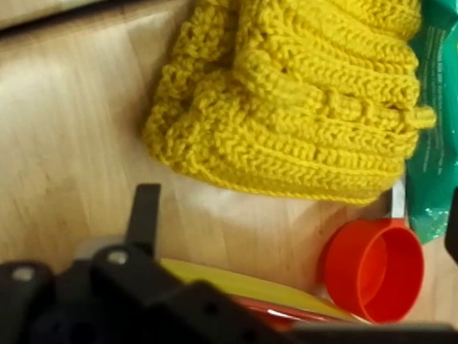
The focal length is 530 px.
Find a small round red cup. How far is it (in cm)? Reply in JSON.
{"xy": [394, 265], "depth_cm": 40.8}
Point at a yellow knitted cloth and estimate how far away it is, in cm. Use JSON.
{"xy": [288, 118], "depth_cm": 26.8}
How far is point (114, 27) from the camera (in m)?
0.264
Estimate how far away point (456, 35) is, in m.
0.326
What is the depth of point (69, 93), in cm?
26.2
